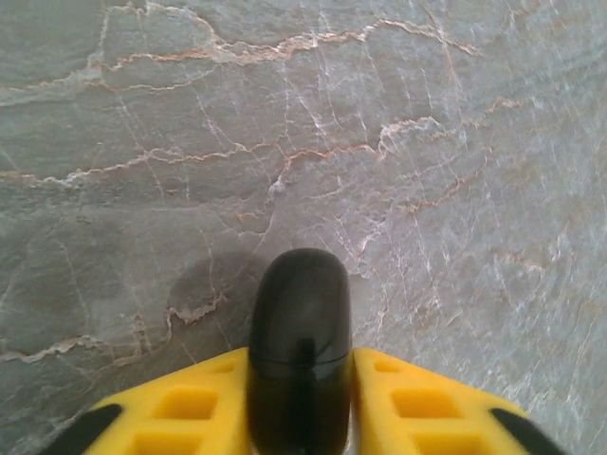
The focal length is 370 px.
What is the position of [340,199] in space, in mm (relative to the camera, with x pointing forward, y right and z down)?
(125, 14, -10)

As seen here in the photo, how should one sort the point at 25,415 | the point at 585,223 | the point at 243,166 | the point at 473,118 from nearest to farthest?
1. the point at 25,415
2. the point at 243,166
3. the point at 473,118
4. the point at 585,223

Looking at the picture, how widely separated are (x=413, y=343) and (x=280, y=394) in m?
0.09

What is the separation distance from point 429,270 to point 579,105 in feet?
0.60

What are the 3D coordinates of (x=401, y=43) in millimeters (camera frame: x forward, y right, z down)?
(149, 41, -74)

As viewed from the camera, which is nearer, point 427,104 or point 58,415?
point 58,415

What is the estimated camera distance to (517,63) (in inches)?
7.79

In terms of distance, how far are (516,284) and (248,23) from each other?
166mm

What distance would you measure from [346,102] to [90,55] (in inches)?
3.10

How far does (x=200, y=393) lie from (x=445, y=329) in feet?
0.37

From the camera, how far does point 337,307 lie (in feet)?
0.25

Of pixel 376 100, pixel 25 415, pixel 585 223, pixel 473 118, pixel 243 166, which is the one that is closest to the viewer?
pixel 25 415

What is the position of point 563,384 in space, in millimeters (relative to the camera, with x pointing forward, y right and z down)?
(200, 143, 84)

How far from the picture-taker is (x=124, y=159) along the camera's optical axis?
90mm

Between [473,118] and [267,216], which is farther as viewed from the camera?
[473,118]

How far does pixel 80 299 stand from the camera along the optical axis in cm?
8.3

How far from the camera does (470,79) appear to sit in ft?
0.57

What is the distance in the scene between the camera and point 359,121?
13.3cm

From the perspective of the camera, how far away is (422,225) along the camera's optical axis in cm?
14.7

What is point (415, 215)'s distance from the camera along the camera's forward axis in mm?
145

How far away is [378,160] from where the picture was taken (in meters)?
0.14

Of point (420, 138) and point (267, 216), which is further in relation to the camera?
point (420, 138)
